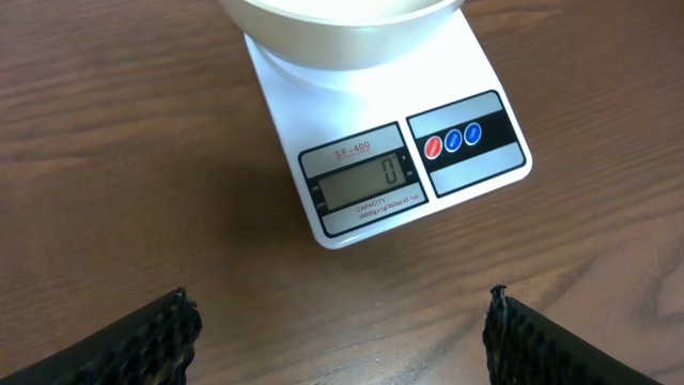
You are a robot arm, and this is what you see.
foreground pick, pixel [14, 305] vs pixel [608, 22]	Pixel [14, 305]
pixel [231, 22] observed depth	25.8 cm
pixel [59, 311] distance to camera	20.1 cm
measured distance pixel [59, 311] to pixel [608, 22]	44.2 cm
